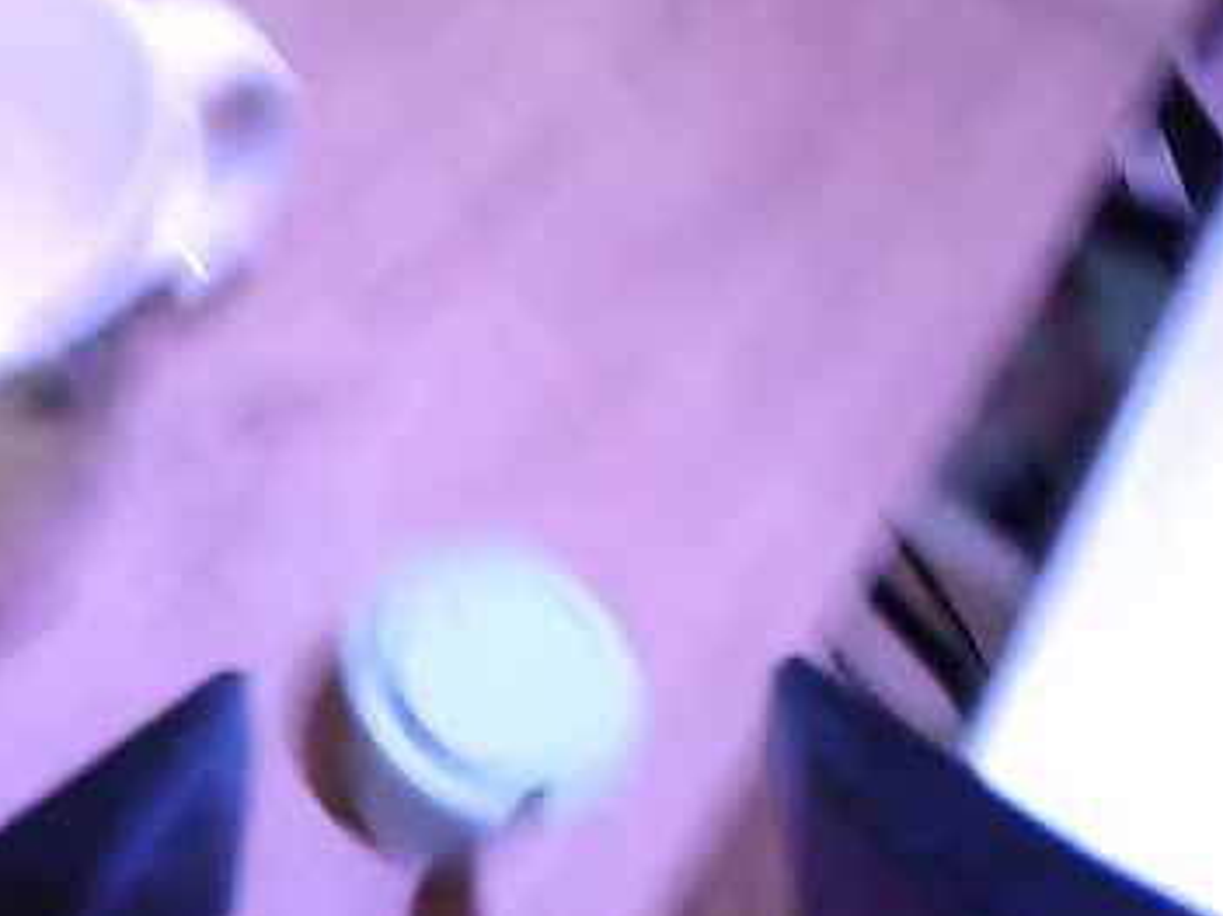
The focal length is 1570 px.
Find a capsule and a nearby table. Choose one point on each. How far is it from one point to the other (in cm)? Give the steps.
Capsule: pixel (482, 691), depth: about 19.1 cm
Nearby table: pixel (712, 141), depth: about 32.7 cm
Gap in the image plane: about 10.1 cm
Depth gap = 32.7 - 19.1 = 13.6 cm
Total distance = sqrt(gap in the image plane^2 + depth gap^2) = sqrt(10.1^2 + 13.6^2) = 16.9 cm
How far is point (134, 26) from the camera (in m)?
0.197
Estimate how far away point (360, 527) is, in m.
0.251
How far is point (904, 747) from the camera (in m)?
0.111
